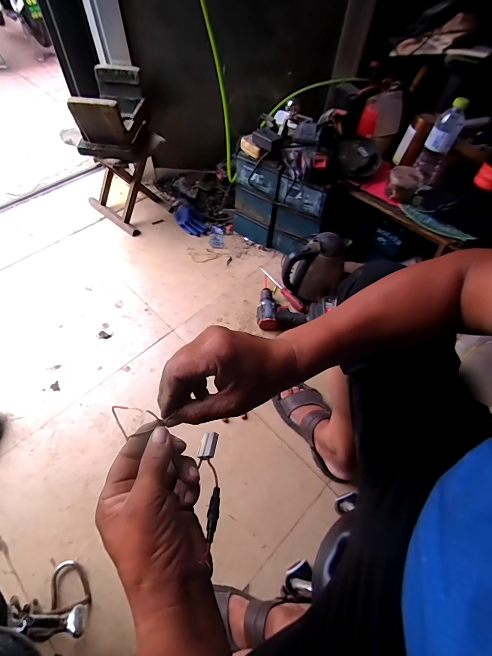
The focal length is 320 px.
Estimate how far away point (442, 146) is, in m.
0.859
